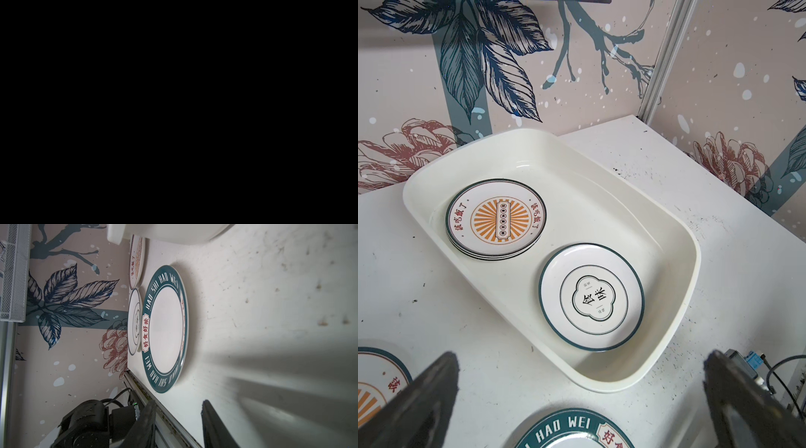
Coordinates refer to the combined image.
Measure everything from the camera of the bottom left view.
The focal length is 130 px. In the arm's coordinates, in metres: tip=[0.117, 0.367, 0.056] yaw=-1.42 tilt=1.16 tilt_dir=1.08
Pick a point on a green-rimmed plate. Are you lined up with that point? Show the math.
Green-rimmed plate: pixel (167, 328)
Spot straight below the gripper: (217, 395)
Error right in the picture ~ -0.101 m
Error up in the picture ~ 0.072 m
Picture right, in the arm's axes = (cos(yaw), sin(yaw)) = (cos(-1.42), sin(-1.42)) = (0.150, -0.989)
Picture up, in the arm's axes = (-sin(yaw), cos(yaw)) = (0.989, 0.150)
Move = error right * picture right + error up * picture up = -0.101 * (0.150, -0.989) + 0.072 * (0.989, 0.150) = (0.056, 0.111) m
Goal = tip + move = (0.117, 0.367) + (0.056, 0.111) = (0.173, 0.478) m
Length of the move = sqrt(0.056**2 + 0.111**2) = 0.124 m
Lined up (within 0.02 m)? 0.124 >= 0.02, so no
